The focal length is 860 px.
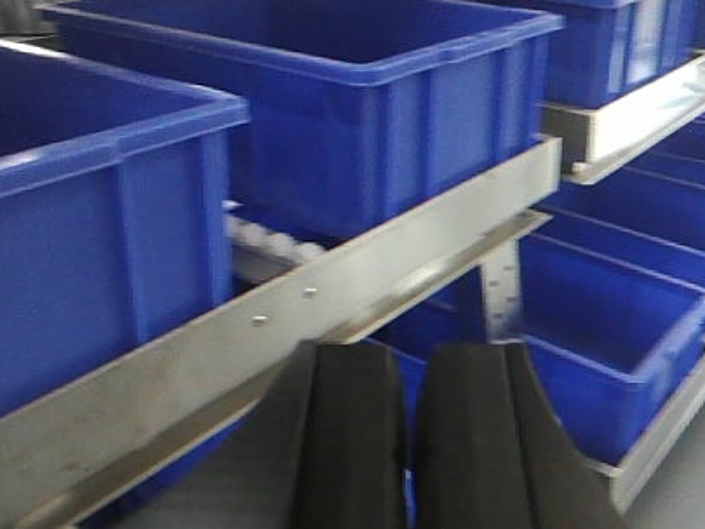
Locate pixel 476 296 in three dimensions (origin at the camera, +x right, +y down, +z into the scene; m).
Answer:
(0.172, 0.045, 1.194)

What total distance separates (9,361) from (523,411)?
1.575 feet

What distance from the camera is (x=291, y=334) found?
699 millimetres

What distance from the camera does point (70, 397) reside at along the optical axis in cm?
55.5

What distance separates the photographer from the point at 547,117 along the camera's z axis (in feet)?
3.678

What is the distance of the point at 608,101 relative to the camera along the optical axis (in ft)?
3.711

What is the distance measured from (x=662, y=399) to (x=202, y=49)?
3.116 feet

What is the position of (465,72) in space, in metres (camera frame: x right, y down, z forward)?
(0.110, -0.187, 0.823)

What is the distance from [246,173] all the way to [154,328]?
0.923ft

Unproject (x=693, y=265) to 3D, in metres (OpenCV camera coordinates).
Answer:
(0.629, 0.001, 1.575)

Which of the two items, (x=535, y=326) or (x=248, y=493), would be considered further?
(x=535, y=326)

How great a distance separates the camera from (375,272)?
2.522ft

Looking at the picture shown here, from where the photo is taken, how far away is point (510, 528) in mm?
84

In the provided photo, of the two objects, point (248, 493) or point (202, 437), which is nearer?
point (248, 493)

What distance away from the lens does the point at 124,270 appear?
572 mm

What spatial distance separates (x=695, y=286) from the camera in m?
1.447

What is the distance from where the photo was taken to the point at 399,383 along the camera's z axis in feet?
0.388

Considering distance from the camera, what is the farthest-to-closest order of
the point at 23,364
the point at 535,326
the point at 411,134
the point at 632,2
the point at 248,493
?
the point at 535,326 → the point at 632,2 → the point at 411,134 → the point at 23,364 → the point at 248,493

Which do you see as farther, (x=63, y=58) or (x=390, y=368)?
(x=63, y=58)

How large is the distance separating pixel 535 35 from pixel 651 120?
1.428ft

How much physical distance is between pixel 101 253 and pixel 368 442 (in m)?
0.483

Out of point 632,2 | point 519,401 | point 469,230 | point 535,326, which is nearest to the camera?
point 519,401

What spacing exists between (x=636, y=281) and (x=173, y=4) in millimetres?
913
